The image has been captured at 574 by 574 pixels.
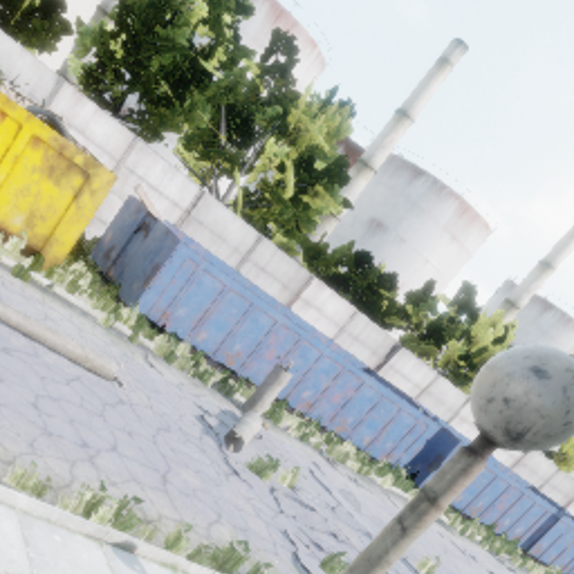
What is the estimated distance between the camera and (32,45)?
24.1 m

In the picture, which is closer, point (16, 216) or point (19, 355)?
point (19, 355)

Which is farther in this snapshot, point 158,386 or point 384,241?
point 384,241

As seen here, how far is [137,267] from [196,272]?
1.62 meters

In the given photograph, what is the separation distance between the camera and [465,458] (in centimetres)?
226

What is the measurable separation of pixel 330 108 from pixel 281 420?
15.8 metres

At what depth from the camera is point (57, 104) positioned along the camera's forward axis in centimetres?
2226

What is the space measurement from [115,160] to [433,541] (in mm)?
15033

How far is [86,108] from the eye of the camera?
74.6 feet

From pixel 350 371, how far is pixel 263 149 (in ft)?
41.8

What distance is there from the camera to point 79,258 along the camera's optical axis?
61.3ft

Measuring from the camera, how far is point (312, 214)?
3227cm

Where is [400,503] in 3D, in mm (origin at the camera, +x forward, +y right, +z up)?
(21199, 3262, -6399)

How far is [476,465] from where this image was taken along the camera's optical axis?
226cm

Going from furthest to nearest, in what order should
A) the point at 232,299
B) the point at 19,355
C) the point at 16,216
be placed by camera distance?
1. the point at 232,299
2. the point at 16,216
3. the point at 19,355

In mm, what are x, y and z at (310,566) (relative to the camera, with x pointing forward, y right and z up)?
(10380, 370, -4162)

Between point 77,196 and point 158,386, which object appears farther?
point 77,196

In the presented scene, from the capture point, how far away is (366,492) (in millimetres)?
19148

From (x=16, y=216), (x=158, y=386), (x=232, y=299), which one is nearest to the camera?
(x=158, y=386)

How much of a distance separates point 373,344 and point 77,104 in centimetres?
1560

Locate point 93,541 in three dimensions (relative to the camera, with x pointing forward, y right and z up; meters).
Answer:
(6.62, -1.91, -2.52)

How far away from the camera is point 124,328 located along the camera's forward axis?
1604 centimetres

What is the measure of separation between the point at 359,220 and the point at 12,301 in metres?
60.8
